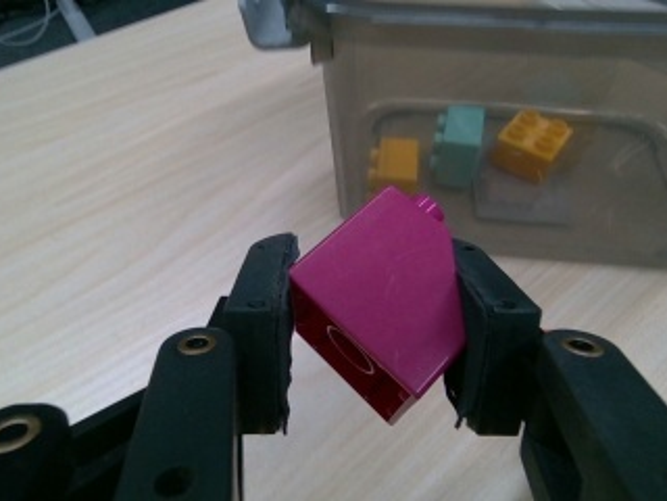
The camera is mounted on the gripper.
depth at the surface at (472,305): 8 centimeters.
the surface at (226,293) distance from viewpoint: 22 centimeters.
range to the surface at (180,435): 5 centimeters.
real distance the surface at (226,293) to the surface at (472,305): 16 centimeters.
